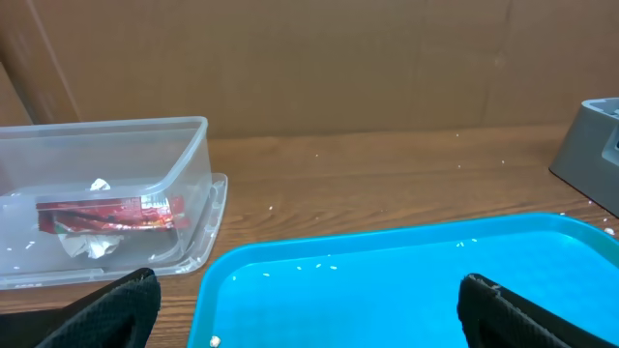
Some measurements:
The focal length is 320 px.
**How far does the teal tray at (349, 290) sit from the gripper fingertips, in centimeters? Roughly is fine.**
The gap is 22 cm.

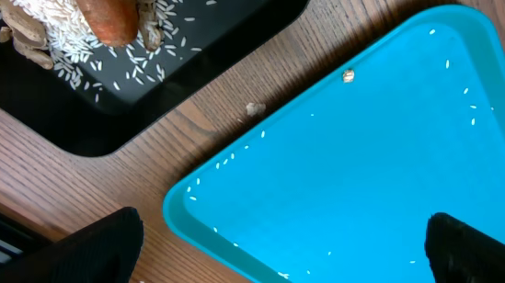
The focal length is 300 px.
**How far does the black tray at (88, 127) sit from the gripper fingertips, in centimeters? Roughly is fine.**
The gap is 18 cm.

